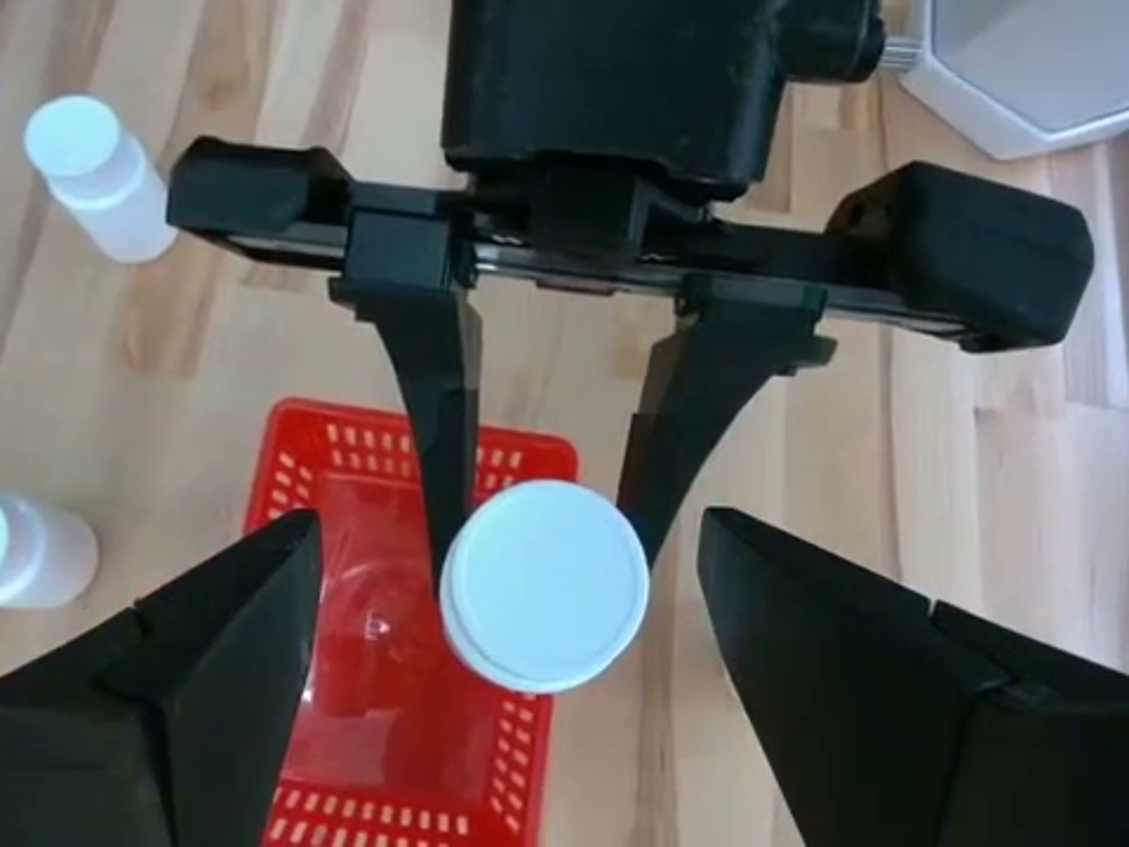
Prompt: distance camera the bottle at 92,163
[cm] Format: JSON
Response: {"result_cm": 29.0}

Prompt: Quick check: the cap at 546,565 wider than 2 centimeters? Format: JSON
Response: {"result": true}

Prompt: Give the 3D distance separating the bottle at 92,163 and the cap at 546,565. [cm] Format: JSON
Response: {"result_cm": 25.0}

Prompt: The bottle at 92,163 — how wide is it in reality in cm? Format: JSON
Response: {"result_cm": 3.9}

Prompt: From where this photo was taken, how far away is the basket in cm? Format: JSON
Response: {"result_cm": 30.0}

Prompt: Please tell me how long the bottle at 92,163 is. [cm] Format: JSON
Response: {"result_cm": 7.6}

